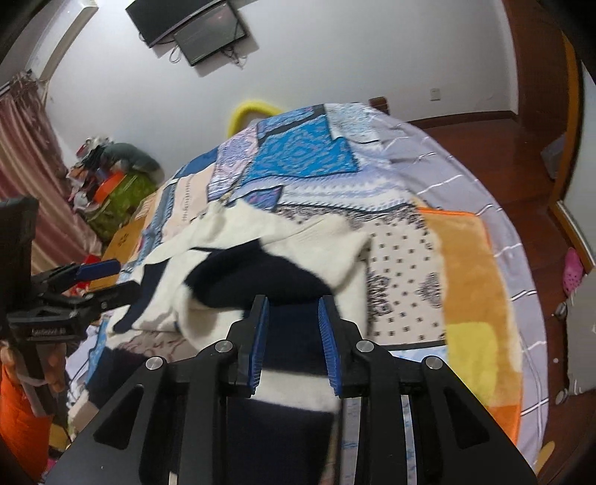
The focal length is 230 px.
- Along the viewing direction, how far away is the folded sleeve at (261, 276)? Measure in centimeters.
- The depth of the folded sleeve at (261, 276) is 23.6 cm.
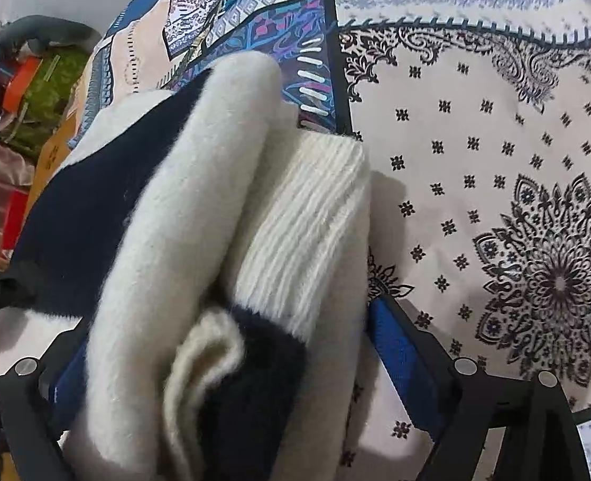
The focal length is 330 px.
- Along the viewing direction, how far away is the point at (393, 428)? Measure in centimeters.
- The depth of the point at (393, 428) is 10.1 cm.
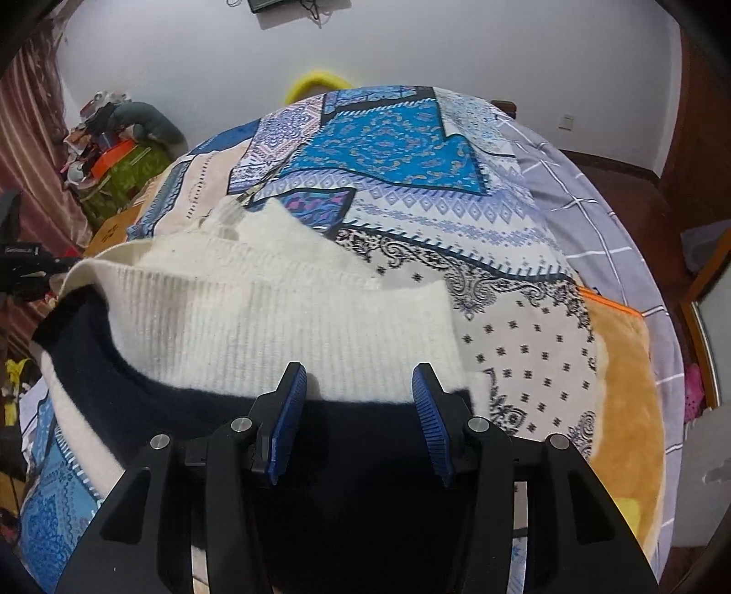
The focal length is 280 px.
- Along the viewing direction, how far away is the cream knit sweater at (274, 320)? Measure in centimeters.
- The depth of the cream knit sweater at (274, 320) is 15.0 cm.
